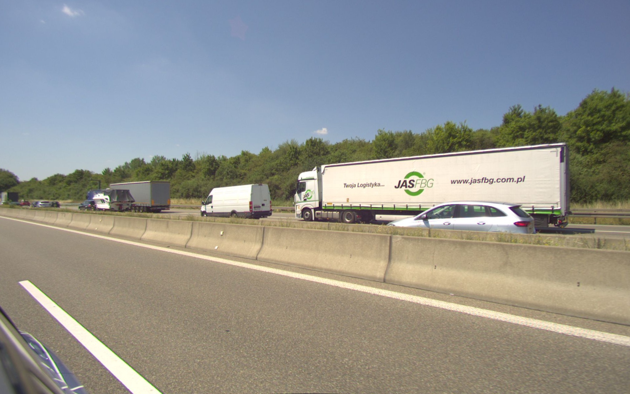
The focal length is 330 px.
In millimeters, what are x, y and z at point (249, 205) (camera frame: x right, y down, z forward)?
(-4101, 610, 22280)

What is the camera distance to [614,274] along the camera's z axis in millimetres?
3961

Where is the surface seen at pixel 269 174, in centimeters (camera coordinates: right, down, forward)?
(-709, -365, 5696)

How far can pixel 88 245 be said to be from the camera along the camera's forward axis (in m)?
11.2

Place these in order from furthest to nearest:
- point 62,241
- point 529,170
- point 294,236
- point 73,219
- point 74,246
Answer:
point 73,219
point 529,170
point 62,241
point 74,246
point 294,236

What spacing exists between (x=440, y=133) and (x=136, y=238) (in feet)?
127

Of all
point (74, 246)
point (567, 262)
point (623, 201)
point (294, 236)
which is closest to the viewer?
point (567, 262)

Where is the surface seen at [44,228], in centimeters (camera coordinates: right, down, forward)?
(-1583, 187, 1950)

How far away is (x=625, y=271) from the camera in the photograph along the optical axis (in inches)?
153

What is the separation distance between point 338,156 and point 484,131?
1956cm

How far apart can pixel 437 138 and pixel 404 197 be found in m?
26.5

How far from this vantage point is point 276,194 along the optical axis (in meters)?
23.4

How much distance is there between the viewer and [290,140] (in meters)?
68.4

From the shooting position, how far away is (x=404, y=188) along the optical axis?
18.9m

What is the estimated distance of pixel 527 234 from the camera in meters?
7.44

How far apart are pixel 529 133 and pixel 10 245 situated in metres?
42.4

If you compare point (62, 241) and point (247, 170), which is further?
point (247, 170)

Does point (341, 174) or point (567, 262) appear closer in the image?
point (567, 262)

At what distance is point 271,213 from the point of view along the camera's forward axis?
74.5 ft

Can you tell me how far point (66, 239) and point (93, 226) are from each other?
3622 mm

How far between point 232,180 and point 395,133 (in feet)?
104

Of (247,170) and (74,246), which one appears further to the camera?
(247,170)

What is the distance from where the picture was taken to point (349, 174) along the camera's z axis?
21.4 metres
